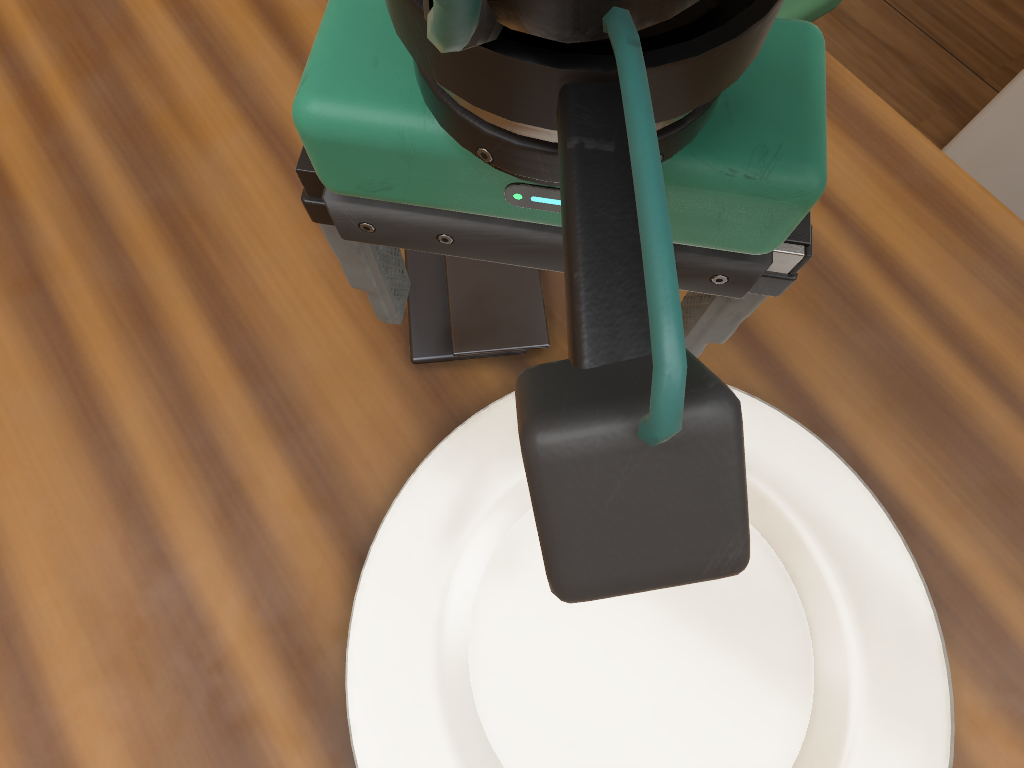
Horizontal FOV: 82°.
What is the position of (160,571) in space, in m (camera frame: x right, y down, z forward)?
(-0.155, 0.082, 0.259)

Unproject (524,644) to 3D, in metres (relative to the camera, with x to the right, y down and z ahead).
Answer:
(0.005, 0.109, 0.247)

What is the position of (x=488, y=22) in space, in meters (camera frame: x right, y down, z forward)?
(-0.003, -0.048, 0.078)

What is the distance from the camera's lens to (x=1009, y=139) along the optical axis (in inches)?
43.54

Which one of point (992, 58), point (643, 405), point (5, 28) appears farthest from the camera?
point (992, 58)

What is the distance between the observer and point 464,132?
0.109 meters

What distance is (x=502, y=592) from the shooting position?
25.4cm

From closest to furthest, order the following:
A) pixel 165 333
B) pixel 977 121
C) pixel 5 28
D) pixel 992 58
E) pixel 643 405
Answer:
pixel 643 405 → pixel 165 333 → pixel 5 28 → pixel 977 121 → pixel 992 58

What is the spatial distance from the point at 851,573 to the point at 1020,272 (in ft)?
0.658

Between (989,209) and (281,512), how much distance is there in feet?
1.330

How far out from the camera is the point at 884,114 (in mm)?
348

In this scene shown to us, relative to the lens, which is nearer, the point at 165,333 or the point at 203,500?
the point at 203,500

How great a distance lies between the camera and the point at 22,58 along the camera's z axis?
352 mm

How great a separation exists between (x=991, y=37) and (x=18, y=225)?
6.194ft

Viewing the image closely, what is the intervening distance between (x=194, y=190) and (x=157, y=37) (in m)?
0.118

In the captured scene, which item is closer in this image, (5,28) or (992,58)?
(5,28)

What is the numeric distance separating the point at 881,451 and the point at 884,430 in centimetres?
1.1

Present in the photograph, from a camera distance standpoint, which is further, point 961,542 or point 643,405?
point 961,542

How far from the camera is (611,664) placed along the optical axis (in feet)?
0.805

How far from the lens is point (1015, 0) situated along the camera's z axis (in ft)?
4.646

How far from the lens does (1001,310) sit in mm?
307

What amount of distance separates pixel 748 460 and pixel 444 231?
7.19 inches

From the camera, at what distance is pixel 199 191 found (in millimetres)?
323
